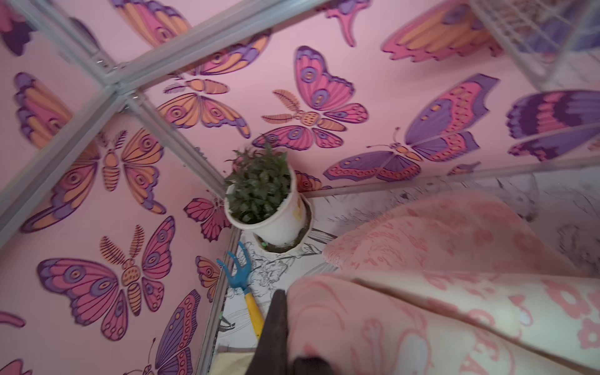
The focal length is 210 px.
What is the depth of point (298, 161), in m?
0.511
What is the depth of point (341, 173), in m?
0.521
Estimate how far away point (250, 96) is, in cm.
39.5
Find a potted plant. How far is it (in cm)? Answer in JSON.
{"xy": [265, 208], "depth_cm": 41.6}
